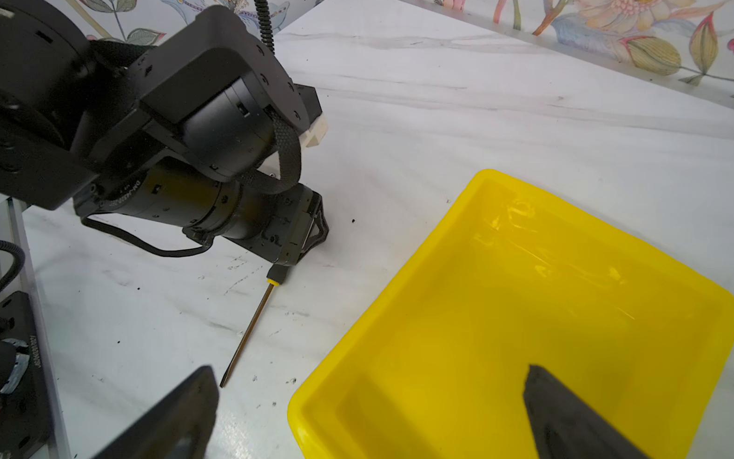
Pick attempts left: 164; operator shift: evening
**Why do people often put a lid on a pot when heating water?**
A lid keeps heat in, so the water boils sooner.

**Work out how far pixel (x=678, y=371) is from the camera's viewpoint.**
19.1 cm

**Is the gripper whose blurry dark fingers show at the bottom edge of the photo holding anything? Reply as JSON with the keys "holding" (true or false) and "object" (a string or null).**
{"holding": false, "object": null}

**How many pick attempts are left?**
There are 164 pick attempts left.

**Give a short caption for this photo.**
Robot arm, screwdriver and yellow bin

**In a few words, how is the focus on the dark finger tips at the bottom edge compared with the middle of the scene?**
Finger tips blurry, middle sharper

